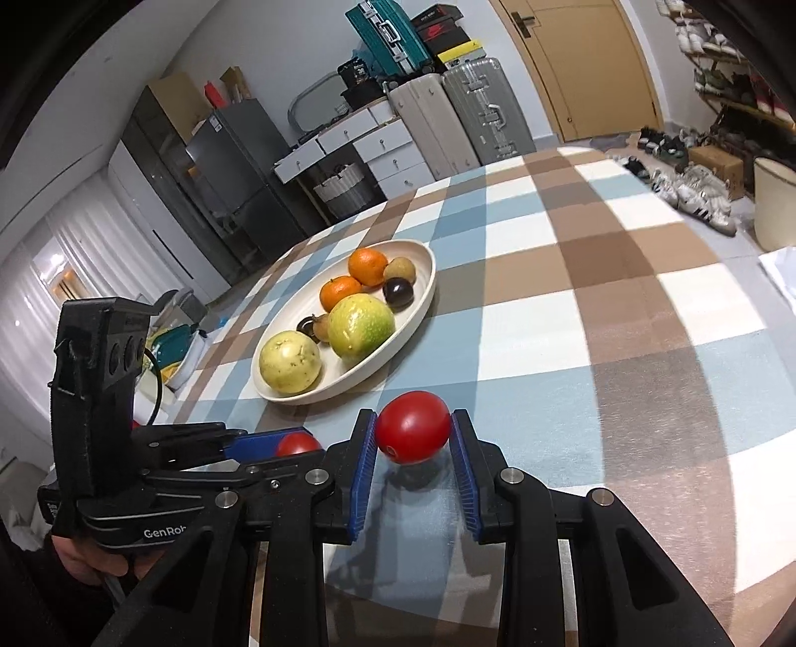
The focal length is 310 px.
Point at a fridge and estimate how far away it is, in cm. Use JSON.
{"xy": [236, 149], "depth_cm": 159.1}
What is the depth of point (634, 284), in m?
0.16
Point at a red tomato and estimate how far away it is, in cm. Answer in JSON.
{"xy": [413, 427], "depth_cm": 10.9}
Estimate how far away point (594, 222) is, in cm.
22.1
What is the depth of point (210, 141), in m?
1.52
